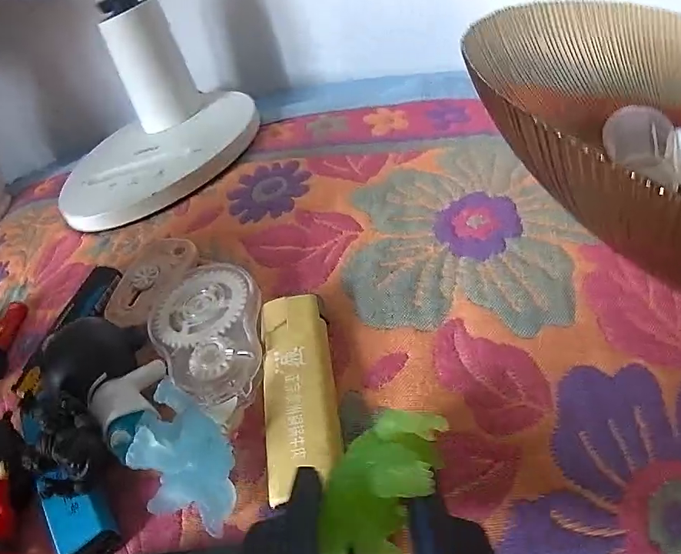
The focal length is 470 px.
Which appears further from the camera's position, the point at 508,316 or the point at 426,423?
the point at 508,316

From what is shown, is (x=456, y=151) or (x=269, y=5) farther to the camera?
(x=269, y=5)

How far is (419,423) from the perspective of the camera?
123 mm

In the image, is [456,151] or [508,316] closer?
[508,316]

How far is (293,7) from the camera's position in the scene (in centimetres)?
34.3

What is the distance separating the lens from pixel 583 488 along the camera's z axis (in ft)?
0.37

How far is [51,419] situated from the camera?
13.8 cm

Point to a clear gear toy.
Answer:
(204, 339)

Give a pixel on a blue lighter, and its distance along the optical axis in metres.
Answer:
(78,524), 0.125 metres

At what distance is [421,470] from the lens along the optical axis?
107 millimetres

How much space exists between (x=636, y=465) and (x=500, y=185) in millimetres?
147

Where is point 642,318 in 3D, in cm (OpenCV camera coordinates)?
(11.1, 1.1, 15.0)

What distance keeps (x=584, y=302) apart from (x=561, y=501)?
3.08 inches

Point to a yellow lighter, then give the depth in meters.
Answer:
(298,385), 0.149 meters

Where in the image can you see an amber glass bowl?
(585,216)

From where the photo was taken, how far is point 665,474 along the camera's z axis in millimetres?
109

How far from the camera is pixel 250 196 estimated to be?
0.26 m

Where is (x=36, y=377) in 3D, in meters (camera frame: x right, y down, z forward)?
(-0.140, 0.040, 0.182)

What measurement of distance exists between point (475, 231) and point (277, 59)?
27.0 cm

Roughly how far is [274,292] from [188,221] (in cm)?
8.9

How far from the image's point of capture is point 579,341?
5.89 inches

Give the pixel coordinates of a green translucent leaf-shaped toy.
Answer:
(381, 478)
